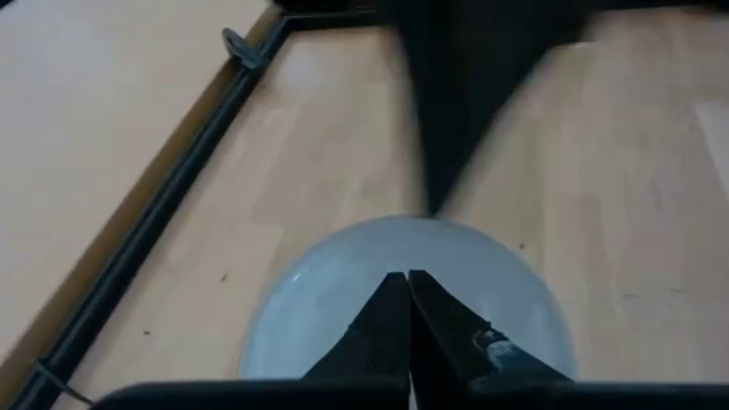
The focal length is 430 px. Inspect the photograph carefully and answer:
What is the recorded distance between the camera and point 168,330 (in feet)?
1.06

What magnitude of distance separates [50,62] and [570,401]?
0.72 m

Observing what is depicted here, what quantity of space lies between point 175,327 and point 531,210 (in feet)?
0.94

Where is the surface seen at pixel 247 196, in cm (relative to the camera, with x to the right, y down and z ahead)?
(-10.7, -0.8, 39.0)

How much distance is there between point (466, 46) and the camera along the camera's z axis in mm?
135

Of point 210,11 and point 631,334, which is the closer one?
point 631,334

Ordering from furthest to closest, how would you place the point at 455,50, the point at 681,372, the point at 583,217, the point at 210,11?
the point at 210,11
the point at 583,217
the point at 681,372
the point at 455,50

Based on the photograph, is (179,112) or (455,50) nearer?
(455,50)

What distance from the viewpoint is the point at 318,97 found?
0.45 metres

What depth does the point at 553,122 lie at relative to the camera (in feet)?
1.21

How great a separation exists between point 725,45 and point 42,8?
2.972ft

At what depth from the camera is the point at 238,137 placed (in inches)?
17.41

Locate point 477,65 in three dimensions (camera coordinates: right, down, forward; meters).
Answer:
(0.036, -0.044, 0.136)

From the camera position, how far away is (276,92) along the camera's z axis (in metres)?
0.47

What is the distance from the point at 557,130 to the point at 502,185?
77 millimetres

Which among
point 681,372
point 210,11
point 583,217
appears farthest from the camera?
point 210,11

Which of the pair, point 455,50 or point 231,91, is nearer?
point 455,50

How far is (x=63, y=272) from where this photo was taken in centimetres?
34.5

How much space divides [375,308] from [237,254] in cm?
29.2

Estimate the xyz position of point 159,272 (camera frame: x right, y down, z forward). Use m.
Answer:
(-0.174, 0.058, 0.358)

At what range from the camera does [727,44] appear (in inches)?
15.12

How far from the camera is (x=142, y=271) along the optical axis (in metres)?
0.36

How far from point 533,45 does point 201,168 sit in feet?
1.17
